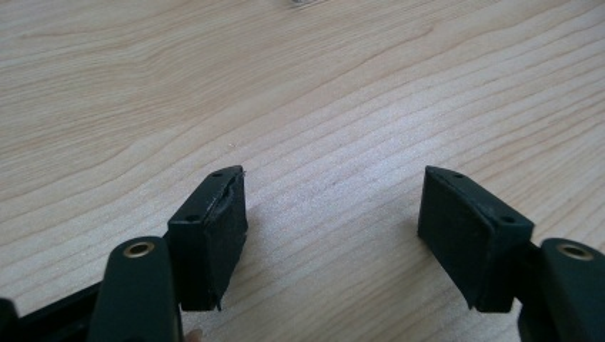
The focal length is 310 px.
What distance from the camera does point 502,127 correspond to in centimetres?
12.8

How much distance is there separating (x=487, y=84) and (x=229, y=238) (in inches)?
5.28

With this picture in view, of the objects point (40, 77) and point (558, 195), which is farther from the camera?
point (40, 77)

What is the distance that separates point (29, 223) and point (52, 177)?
18mm

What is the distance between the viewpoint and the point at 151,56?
0.493 feet

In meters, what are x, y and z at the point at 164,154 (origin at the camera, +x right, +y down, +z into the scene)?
(-0.054, -0.006, 0.121)

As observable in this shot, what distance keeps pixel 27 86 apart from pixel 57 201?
6.8 centimetres

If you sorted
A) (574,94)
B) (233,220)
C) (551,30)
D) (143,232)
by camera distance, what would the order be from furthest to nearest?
1. (551,30)
2. (574,94)
3. (143,232)
4. (233,220)

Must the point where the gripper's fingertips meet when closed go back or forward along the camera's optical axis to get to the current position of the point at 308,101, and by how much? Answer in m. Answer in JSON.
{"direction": "forward", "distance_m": 0.023}

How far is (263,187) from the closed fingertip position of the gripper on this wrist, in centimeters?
2.5

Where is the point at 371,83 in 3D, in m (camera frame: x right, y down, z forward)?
(0.032, -0.040, 0.141)

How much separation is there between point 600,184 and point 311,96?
0.380 feet

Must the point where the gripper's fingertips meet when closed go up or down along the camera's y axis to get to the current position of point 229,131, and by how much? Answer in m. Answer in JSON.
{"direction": "up", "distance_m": 0.023}

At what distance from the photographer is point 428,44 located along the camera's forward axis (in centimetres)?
15.5

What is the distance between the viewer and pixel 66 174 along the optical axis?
0.12 meters

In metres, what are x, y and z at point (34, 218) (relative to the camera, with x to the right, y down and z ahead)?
(-0.094, 0.017, 0.108)

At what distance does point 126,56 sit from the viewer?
150 millimetres

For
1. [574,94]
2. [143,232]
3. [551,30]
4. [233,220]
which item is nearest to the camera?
[233,220]

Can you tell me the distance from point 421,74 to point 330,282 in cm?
10.4

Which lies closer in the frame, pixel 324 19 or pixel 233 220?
pixel 233 220

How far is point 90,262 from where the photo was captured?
0.10 m

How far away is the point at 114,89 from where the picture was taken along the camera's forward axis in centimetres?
13.9

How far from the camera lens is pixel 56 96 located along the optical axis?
13.7cm

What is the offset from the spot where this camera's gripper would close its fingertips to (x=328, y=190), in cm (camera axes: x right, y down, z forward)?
(0.0, 0.1, 0.1)

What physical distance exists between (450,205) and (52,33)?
0.663 ft

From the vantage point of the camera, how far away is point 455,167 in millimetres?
118
